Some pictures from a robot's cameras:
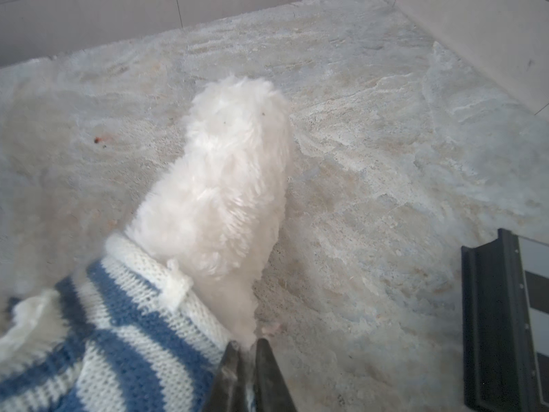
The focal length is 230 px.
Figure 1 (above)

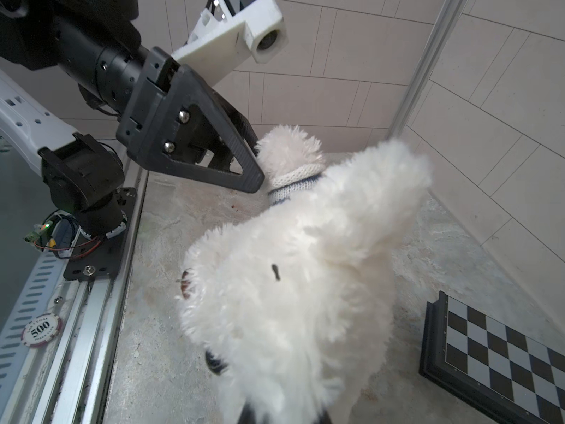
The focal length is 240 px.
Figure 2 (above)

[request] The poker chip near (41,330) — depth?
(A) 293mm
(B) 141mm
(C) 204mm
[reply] A
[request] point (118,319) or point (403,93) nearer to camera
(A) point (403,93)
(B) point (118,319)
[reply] B
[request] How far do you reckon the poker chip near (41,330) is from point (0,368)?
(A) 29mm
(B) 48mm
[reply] B
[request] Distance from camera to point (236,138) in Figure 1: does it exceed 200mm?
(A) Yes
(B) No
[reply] B
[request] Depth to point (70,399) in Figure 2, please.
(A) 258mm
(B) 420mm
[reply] A
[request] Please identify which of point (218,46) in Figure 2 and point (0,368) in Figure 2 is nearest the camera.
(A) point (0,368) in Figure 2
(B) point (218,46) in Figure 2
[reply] B
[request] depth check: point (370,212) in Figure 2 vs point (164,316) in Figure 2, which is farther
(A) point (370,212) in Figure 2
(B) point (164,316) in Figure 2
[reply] B
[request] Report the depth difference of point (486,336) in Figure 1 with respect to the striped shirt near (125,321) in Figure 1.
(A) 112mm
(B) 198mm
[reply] A
